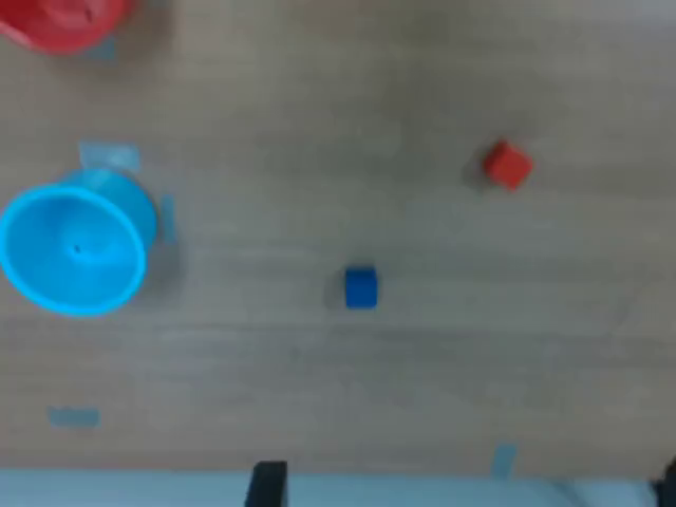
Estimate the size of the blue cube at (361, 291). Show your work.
Actual span ≈ 3.5 cm
Edge pixels: (361, 267), (361, 308)
Apparent span = 308 - 267 = 41 px
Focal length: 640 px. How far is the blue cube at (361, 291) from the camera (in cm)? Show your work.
Distance from the camera = focal length · actual span / apparent span = 640 · 3.5 / 41 = 54.6 cm
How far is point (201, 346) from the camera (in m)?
0.567
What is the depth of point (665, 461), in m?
0.632
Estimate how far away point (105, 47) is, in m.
0.463
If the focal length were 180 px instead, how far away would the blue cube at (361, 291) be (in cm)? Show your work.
Distance from the camera = focal length · actual span / apparent span = 180 · 3.5 / 41 = 15.4 cm
